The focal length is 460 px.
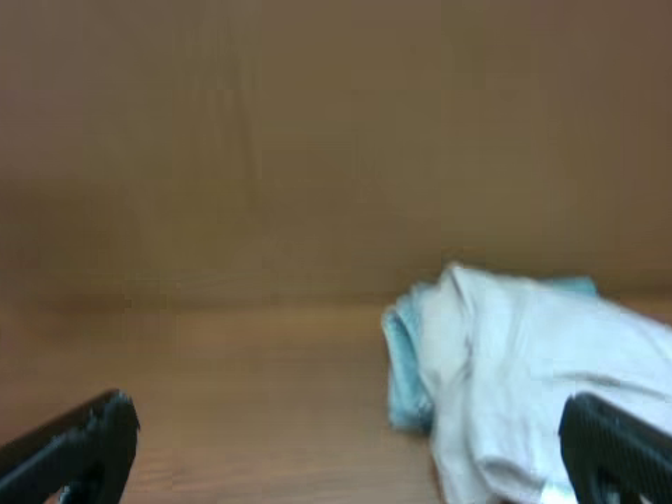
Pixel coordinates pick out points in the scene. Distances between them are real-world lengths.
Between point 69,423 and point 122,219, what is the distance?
1.827 feet

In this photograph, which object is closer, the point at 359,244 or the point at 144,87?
the point at 144,87

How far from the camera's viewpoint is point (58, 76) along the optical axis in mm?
454

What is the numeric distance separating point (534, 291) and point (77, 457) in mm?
544

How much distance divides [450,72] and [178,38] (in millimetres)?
262

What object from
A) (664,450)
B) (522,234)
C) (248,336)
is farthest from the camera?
(248,336)

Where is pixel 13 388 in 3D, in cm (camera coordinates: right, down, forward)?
(-42.0, 17.8, 59.8)

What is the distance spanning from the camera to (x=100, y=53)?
438 millimetres

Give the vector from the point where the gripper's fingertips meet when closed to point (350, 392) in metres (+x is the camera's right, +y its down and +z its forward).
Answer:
(0.016, 0.137, 0.460)

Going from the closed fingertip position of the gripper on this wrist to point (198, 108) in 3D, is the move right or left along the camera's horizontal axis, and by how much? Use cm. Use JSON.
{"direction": "left", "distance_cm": 14.5}

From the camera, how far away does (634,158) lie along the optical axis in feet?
1.66

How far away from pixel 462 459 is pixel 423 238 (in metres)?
0.27

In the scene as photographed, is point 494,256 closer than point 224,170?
No

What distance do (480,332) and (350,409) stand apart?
17.8 centimetres

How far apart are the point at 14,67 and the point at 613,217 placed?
691 millimetres

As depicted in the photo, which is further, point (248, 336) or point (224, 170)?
point (248, 336)

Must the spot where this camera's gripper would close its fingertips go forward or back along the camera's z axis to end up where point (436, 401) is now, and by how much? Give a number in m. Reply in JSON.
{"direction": "forward", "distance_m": 0.363}

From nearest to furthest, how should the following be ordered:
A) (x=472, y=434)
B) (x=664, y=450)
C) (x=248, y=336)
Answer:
(x=664, y=450) → (x=472, y=434) → (x=248, y=336)

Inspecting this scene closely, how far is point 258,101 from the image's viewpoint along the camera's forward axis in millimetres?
469

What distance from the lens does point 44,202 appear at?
0.57 meters

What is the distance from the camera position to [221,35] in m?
0.42

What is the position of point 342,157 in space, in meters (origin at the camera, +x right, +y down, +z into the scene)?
(0.008, -0.107, 0.513)

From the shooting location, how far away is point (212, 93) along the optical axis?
1.518 ft

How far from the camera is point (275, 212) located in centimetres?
56.7

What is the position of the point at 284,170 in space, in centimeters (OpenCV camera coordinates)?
(-5.8, -9.4, 52.5)

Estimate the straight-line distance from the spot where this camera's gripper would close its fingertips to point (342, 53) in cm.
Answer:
40.6

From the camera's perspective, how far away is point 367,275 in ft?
2.10
